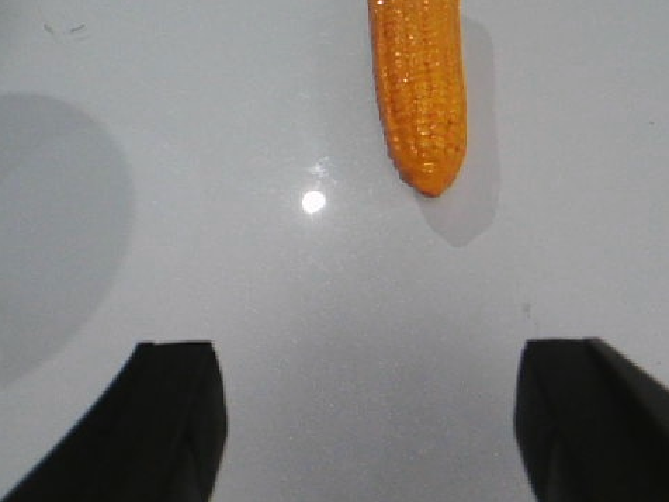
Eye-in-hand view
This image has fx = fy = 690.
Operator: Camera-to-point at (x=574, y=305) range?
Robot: 28.8 cm
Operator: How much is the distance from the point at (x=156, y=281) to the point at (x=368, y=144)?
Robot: 12.5 cm
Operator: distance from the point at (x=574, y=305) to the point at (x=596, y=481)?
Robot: 21.6 cm
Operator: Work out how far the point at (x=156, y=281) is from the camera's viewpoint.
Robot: 34.4 cm
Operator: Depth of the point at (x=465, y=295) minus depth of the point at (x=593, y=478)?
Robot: 21.8 cm
